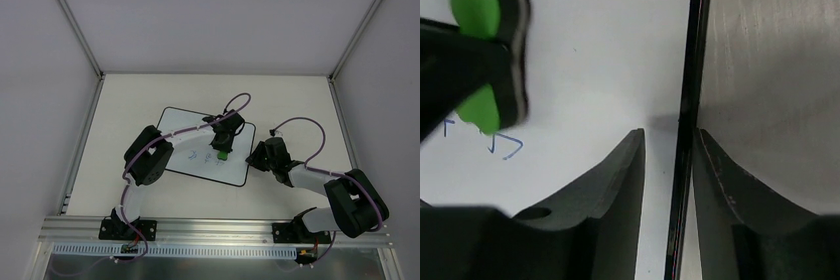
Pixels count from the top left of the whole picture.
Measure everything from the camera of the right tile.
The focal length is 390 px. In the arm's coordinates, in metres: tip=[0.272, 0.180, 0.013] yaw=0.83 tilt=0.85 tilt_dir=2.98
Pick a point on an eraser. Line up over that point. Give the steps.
Eraser: at (477, 14)
Where the gripper would land: (676, 136)
Gap right in the picture ≈ -0.095 m
Gap up in the picture ≈ 0.047 m
Picture right, in the arm's axes = (cos(yaw), sin(yaw)) = (cos(0.83), sin(0.83)) = (0.675, 0.738)
Picture up, in the arm's axes = (-sin(yaw), cos(yaw)) = (-0.738, 0.675)
Move = gap right · picture right + gap up · picture up = -0.095 · (0.675, 0.738) + 0.047 · (-0.738, 0.675) = (-0.099, -0.038) m
Goal = tip + move = (0.272, 0.180) + (-0.099, -0.038) = (0.173, 0.142) m
Length of the move = √((-0.099)² + (-0.038)²) = 0.106 m
Lined up before moving (within 0.02 m)? 0.106 ≥ 0.02, so no
